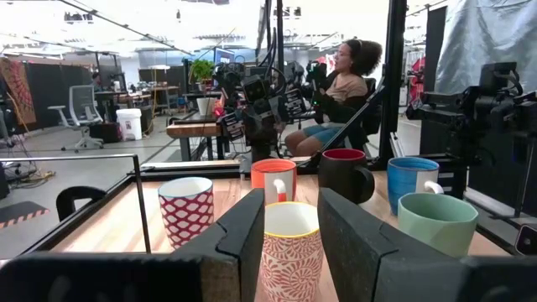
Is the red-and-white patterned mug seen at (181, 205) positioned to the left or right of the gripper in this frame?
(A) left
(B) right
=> A
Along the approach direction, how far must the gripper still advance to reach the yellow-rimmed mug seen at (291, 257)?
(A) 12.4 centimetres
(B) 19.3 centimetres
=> A
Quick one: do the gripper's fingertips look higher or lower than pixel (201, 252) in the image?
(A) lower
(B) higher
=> B
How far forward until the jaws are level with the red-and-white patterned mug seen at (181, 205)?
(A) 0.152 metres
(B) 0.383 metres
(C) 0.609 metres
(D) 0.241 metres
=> D
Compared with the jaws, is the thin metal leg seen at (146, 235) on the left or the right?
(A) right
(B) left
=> B
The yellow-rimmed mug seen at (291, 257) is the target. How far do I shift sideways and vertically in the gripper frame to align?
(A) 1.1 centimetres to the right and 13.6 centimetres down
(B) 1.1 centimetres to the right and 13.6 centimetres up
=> A
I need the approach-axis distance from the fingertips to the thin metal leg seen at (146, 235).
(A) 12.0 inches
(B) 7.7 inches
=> B
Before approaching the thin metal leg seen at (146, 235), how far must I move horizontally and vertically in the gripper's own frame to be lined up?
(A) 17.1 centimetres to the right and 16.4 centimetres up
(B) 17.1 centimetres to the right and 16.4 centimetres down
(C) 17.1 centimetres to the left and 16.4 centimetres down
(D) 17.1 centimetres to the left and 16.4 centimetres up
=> C
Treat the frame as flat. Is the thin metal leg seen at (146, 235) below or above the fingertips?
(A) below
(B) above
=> A
